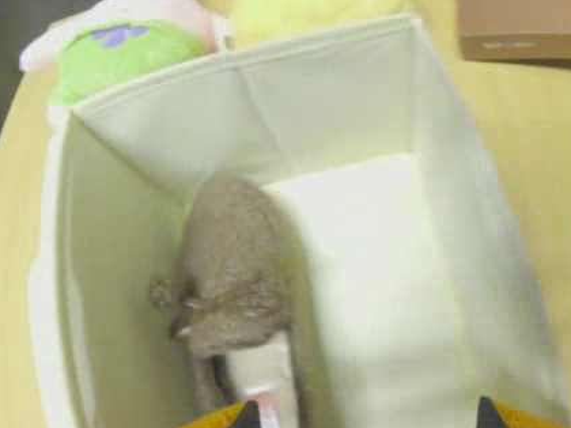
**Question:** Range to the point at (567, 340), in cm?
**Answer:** 26.8 cm

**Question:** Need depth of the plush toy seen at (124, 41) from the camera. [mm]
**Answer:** 343 mm

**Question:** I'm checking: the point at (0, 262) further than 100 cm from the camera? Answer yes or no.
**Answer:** No

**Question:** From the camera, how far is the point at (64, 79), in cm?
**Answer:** 35.7 cm

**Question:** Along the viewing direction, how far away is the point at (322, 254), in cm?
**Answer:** 32.9 cm

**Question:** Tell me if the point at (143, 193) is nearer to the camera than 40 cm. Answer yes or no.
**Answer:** Yes

